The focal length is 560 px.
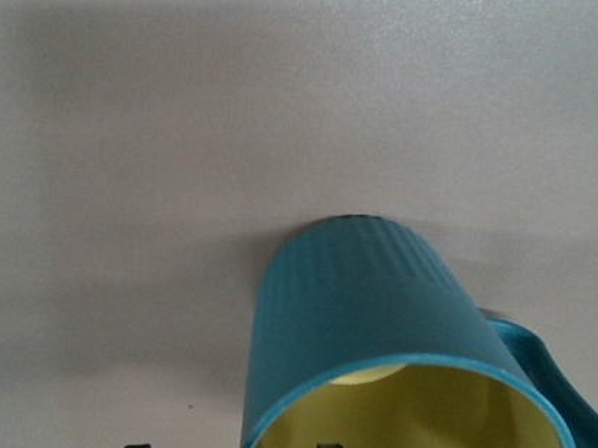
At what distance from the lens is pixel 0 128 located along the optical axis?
18.0cm

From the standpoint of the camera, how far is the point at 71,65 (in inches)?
6.88

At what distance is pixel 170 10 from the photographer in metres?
0.171

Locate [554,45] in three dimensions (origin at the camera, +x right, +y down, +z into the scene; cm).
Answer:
(7.9, -5.5, 18.2)

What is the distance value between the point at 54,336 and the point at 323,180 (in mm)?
119

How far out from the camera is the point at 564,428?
121mm

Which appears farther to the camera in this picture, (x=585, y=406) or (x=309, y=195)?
(x=309, y=195)

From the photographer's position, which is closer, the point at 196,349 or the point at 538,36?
the point at 538,36

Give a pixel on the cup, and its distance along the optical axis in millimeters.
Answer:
[382,353], 115 millimeters

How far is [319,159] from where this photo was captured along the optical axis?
19.0 cm

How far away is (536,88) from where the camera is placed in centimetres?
18.6

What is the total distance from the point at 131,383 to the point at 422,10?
0.559ft

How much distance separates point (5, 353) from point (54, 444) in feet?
0.155

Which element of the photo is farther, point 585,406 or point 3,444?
point 3,444

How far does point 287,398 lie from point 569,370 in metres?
0.159

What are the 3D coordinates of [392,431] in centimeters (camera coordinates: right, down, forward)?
(3.2, 7.0, 18.5)

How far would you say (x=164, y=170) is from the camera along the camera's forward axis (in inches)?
7.40

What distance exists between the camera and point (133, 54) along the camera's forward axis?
175 millimetres
